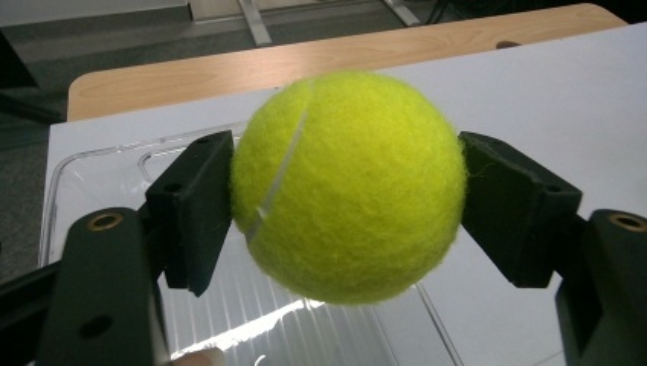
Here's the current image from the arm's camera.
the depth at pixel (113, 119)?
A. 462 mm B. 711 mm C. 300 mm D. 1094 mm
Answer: C
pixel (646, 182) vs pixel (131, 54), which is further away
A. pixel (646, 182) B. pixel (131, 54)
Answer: B
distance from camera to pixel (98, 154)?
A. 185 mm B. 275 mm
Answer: A
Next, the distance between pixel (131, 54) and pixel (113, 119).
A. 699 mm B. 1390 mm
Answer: B
